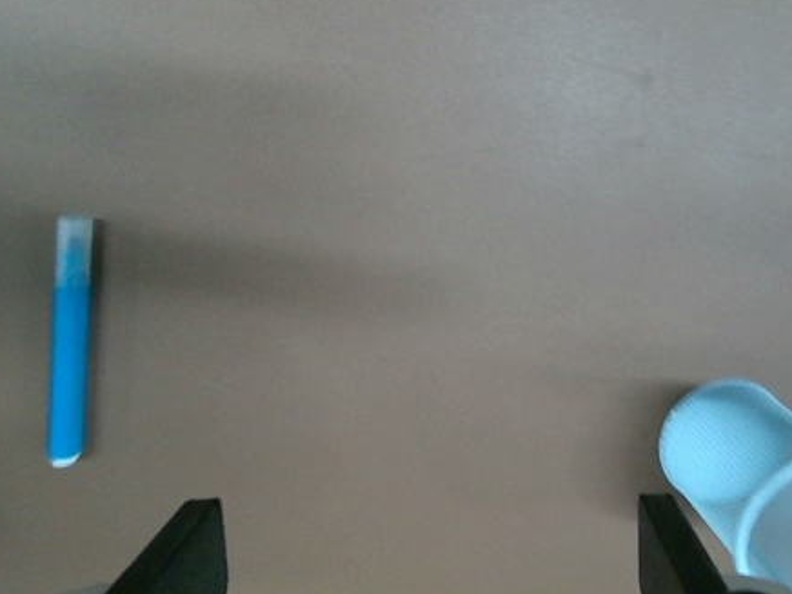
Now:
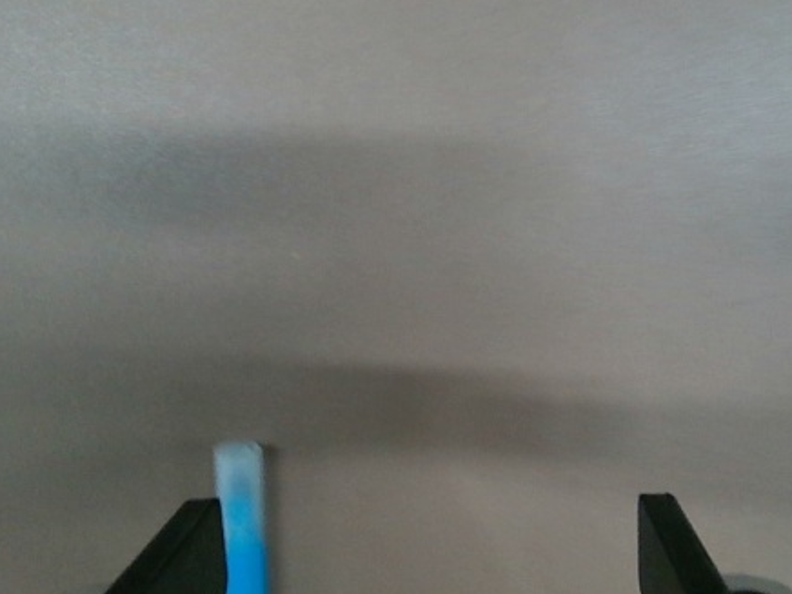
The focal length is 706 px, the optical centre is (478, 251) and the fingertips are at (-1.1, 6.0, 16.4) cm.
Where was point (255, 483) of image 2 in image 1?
[87, 243]
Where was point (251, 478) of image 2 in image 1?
[85, 240]
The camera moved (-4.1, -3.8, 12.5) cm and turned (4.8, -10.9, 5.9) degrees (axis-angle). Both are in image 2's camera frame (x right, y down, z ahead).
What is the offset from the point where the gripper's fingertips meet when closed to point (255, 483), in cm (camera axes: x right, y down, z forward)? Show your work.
Match in image 1: (87, 243)
Lens distortion: small
With the camera's turn undone = (87, 243) rotated by (-4.8, 10.9, -5.9) degrees = (250, 331)
Shift in y = 331 - 483 = -152 px
Pixels from centre = 331 - 251 = 80 px
Depth = (focal length * move down - pixels from centre * move ahead) / shift = (706 * (-3.8) - 80 * 12.5) / (-152) = (-2682.8 - 1000) / (-152) = -3682.8 / (-152) = 24.2 cm
Right of the camera = (x - centre x) * depth / focal length = (255 - 478) * 24.2 / 706 = -7.6 cm
Down from the camera = (y - centre y) * depth / focal length = (483 - 251) * 24.2 / 706 = 8.0 cm
Offset = (right, down, depth) - fingertips = (-7.6, 8.0, 24.2) - (-1.1, 6.0, 16.4) = (-6.5, 2.0, 7.8) cm
Would closing now pinch that exact spot? no
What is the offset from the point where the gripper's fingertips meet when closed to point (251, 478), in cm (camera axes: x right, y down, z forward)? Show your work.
Match in image 1: (85, 240)
Lens distortion: small
With the camera's turn undone = (85, 240) rotated by (-4.8, 10.9, -5.9) degrees = (248, 329)
Shift in y = 329 - 478 = -149 px
Pixels from centre = 329 - 251 = 78 px
Depth = (focal length * move down - pixels from centre * move ahead) / shift = (706 * (-3.8) - 78 * 12.5) / (-149) = (-2682.8 - 975) / (-149) = -3657.8 / (-149) = 24.5 cm
Right of the camera = (x - centre x) * depth / focal length = (251 - 478) * 24.5 / 706 = -7.9 cm
Down from the camera = (y - centre y) * depth / focal length = (478 - 251) * 24.5 / 706 = 7.9 cm
Offset = (right, down, depth) - fingertips = (-7.9, 7.9, 24.5) - (-1.1, 6.0, 16.4) = (-6.8, 1.9, 8.1) cm
Would closing now pinch that exact spot? no
